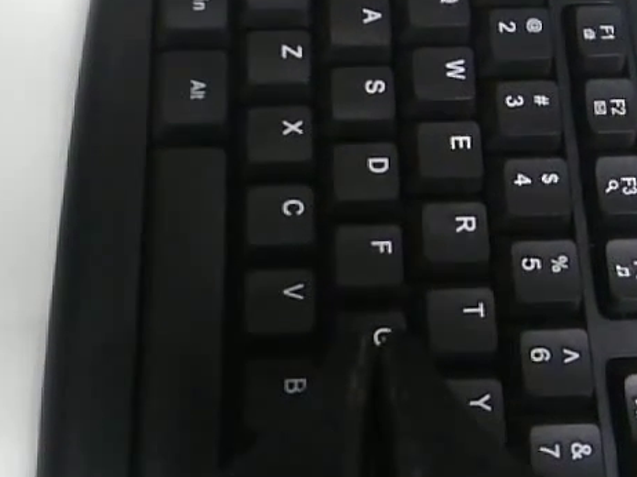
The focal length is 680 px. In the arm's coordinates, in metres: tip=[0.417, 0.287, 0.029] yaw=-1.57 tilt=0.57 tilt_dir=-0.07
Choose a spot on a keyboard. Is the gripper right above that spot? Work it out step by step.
Keyboard: pixel (377, 130)
Spot straight below the gripper: (367, 411)
Offset right in the image ~ 0.001 m
Offset up in the image ~ 0.062 m
Image right, in the arm's axes = (cos(yaw), sin(yaw)) = (cos(-1.57), sin(-1.57)) = (0.001, -1.000)
Image up, in the arm's axes = (-sin(yaw), cos(yaw)) = (1.000, 0.001)
Move = offset right * image right + offset up * image up = 0.001 * (0.001, -1.000) + 0.062 * (1.000, 0.001) = (0.062, -0.001) m
Goal = tip + move = (0.417, 0.287) + (0.062, -0.001) = (0.479, 0.286) m
Distance to move = sqrt(0.062**2 + (-0.001)**2) = 0.062 m
Lined up (within 0.02 m)? 0.062 >= 0.02, so no
